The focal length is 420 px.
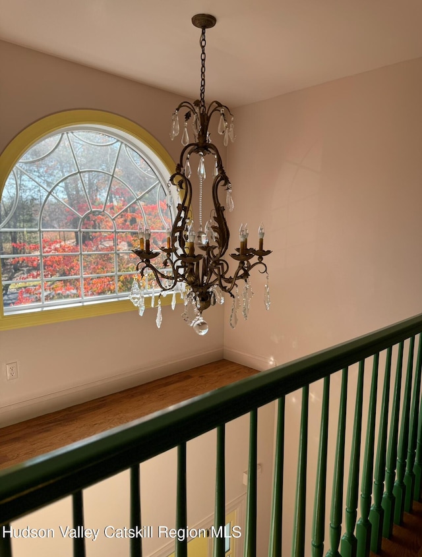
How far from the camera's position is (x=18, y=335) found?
2.94 m

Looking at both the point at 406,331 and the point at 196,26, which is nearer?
the point at 406,331

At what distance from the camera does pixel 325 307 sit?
355 centimetres

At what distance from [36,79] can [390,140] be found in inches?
100

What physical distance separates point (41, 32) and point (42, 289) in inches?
66.8

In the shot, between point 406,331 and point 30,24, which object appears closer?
point 406,331

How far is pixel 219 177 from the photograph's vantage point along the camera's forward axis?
7.82ft

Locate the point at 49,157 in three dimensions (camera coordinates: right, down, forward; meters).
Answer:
(-1.20, -0.89, 3.10)

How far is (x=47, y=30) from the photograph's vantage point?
252 cm

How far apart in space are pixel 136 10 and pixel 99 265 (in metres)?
1.86

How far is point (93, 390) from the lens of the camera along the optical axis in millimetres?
3391

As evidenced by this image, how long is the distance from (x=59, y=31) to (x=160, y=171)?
55.5 inches

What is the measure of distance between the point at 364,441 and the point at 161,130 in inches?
121

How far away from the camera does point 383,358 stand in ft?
10.6

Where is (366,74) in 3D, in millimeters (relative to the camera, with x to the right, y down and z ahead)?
(1167, -1530, 3143)

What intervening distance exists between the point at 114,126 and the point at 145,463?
249 centimetres

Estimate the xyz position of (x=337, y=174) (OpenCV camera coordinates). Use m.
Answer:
(1.03, -0.84, 3.39)

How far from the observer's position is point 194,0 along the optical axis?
2.14 m

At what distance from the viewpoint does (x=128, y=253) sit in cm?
361

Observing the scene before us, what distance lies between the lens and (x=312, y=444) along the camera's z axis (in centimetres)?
363

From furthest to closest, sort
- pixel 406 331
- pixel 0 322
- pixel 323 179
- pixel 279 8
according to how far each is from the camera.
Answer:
pixel 323 179, pixel 0 322, pixel 279 8, pixel 406 331

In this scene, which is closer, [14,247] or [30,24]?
[30,24]

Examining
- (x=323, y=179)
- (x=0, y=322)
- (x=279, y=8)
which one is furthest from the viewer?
(x=323, y=179)
